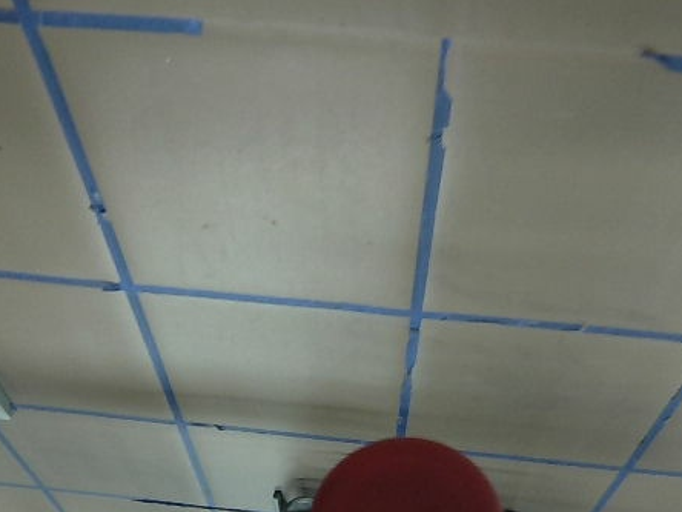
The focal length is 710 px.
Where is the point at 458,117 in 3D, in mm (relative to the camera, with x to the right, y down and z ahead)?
(70, -82, 429)

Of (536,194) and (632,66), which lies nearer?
(632,66)

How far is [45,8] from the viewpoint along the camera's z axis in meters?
0.405

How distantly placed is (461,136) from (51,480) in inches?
30.53

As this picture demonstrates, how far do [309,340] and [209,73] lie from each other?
0.271 metres

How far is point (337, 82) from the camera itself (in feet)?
1.379

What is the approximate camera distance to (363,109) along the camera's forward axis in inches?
17.02

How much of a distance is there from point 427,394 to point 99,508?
590mm

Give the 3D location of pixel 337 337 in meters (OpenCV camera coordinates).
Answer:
(-0.003, 0.071, 0.614)

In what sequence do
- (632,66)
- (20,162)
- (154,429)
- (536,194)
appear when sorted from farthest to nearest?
(154,429) → (20,162) → (536,194) → (632,66)

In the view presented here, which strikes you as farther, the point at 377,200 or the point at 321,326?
the point at 321,326

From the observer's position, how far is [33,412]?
0.790 meters

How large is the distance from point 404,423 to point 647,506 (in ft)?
1.042

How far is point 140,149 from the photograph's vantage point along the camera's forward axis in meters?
0.477

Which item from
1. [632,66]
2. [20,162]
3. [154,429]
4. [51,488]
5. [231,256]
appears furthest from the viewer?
[51,488]

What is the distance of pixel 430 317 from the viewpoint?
1.893ft

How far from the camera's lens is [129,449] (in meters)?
0.837

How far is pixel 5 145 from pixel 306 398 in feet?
1.178

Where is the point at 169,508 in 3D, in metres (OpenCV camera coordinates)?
(-0.238, 0.349, 0.970)

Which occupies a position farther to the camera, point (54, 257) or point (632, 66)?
point (54, 257)

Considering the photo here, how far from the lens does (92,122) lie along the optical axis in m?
0.463

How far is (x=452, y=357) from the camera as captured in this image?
61.7 centimetres

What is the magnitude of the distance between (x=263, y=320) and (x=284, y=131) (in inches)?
8.16
